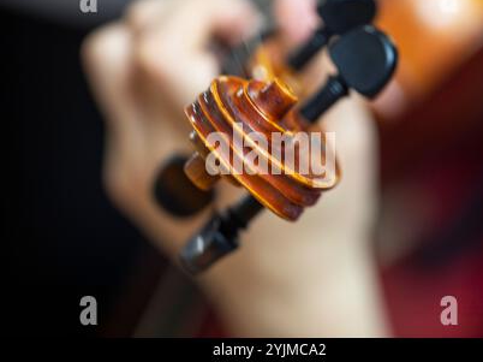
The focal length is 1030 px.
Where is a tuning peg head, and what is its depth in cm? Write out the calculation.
Location: (364, 59)
Endpoints: (351, 31), (380, 90)
Size in the image = √((380 - 351)² + (90 - 31)²) = 66 px
Real size ≈ 2.0 cm
Distance = focal length · real size / size in the image = 1030 · 2.0 / 66 = 31.2 cm
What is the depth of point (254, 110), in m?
0.29
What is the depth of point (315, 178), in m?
0.29
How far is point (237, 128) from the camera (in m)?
0.29
